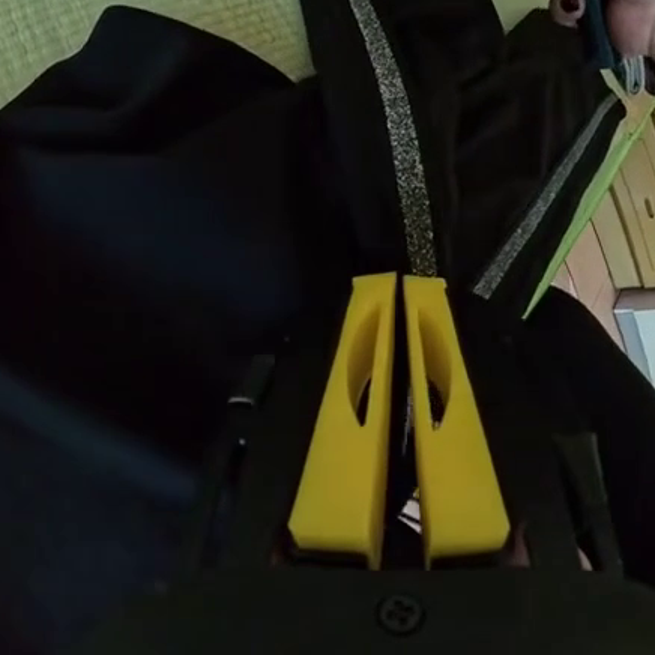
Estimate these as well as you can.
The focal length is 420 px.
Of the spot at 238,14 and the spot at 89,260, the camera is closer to the spot at 89,260.
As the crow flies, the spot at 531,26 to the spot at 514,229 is 34.0 cm.
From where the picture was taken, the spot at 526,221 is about 34.6 cm away.
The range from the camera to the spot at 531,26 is 42.6 cm.
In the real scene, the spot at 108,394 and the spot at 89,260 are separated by 5.9 cm, point to point.
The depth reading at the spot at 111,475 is 17.4 cm.
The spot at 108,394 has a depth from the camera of 17.4 cm.
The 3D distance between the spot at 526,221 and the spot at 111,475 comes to 36.3 cm.
